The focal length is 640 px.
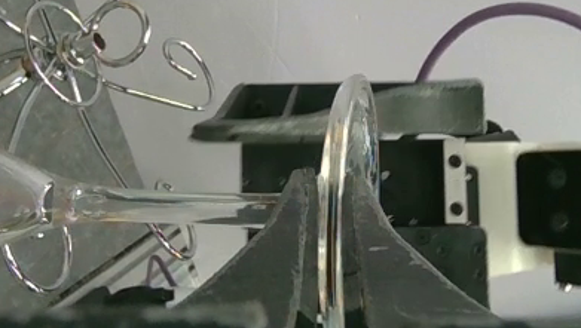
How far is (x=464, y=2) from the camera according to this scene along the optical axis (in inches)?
31.27

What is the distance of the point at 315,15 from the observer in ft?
2.80

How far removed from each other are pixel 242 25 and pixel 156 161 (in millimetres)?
236

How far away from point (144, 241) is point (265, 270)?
0.83 meters

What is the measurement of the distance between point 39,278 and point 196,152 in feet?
0.95

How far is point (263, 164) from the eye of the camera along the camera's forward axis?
0.26 m

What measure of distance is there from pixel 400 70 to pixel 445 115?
0.61 m

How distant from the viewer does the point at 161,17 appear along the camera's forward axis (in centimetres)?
91.5

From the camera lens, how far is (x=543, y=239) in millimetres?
268

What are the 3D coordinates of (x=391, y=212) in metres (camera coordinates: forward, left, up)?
(0.272, -0.043, -0.020)

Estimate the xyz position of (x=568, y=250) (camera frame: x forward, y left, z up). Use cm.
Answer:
(25.8, -11.4, -3.5)

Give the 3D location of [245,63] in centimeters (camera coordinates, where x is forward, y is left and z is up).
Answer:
(89.6, 6.1, 14.2)

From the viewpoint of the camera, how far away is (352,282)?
87 mm

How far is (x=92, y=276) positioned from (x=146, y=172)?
0.687 feet

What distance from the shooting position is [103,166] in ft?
2.87

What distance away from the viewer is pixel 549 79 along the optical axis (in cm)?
78.7

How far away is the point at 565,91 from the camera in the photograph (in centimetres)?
78.4
